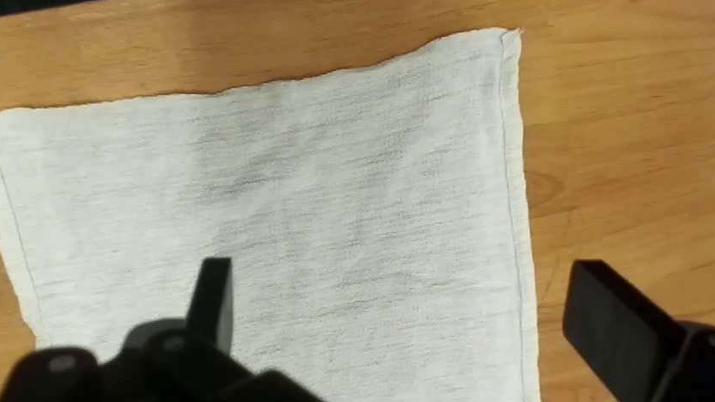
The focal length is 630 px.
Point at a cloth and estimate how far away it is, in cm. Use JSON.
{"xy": [336, 177], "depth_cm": 47.0}
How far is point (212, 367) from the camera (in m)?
0.11
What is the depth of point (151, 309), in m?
0.48
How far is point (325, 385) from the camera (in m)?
0.52
